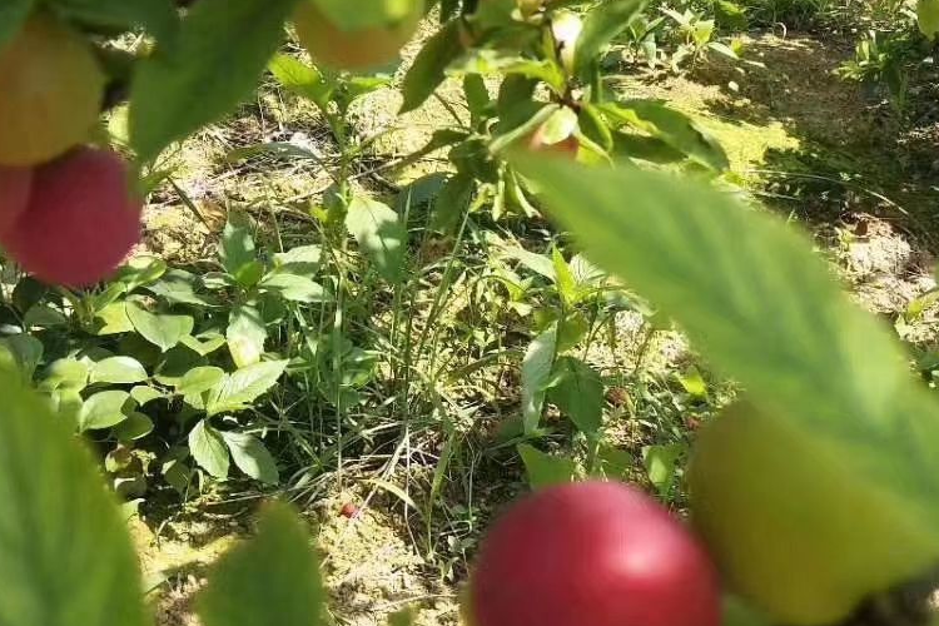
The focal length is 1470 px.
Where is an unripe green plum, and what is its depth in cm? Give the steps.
Position in the image: (796, 521)
Edge pixels: (695, 445), (884, 590)
Span in the image = √((884 - 695)² + (590 - 445)²) = 238 px
Actual span ≈ 3.0 cm
Depth = focal length × actual span / span in the image = 1470 × 3.0 / 238 = 18.5 cm
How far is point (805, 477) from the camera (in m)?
0.18
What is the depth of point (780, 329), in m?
0.16
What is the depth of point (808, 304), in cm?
15.9
